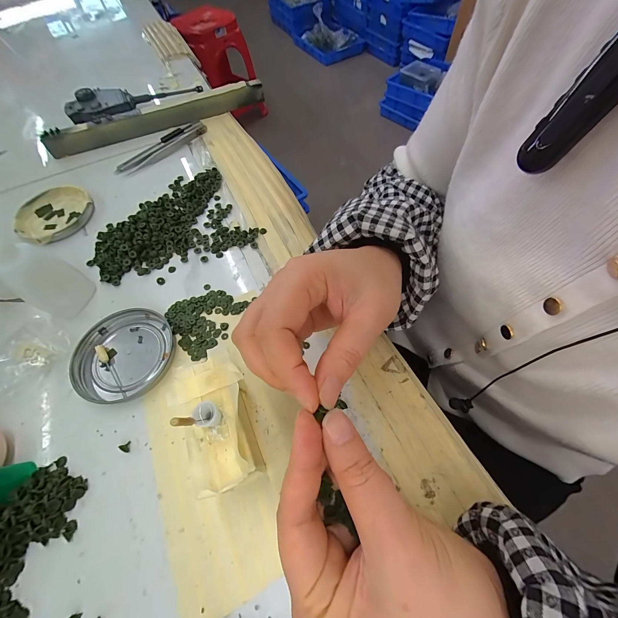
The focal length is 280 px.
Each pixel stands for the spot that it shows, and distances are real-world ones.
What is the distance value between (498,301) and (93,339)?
1.064ft

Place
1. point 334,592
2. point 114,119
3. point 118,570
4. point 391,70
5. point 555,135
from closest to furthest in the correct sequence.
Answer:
point 334,592
point 555,135
point 118,570
point 114,119
point 391,70

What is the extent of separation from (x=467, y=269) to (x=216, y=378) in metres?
0.20

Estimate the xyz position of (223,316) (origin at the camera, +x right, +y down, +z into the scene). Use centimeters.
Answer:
(-7.6, 0.6, 25.3)

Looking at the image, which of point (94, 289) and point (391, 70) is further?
point (391, 70)

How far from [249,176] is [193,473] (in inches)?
11.82

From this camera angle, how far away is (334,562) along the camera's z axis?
12.0 cm

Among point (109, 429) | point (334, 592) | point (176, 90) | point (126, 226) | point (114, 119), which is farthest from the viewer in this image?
point (176, 90)

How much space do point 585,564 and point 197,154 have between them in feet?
2.95

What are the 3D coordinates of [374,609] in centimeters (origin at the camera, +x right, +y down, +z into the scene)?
(2.4, 11.1, 10.5)

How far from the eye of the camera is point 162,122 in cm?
39.7

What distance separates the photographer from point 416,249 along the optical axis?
183mm

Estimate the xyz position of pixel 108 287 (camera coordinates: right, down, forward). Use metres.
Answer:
(-0.193, -0.021, 0.273)

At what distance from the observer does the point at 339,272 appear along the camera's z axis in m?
0.16

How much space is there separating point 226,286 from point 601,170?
261 mm

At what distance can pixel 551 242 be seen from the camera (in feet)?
0.55

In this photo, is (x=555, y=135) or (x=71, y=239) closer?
(x=555, y=135)

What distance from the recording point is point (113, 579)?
16.9cm

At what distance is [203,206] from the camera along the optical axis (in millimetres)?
319

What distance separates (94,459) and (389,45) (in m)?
2.94

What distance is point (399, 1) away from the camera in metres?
1.80

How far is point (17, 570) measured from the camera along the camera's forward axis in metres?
0.17

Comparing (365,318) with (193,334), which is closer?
(365,318)
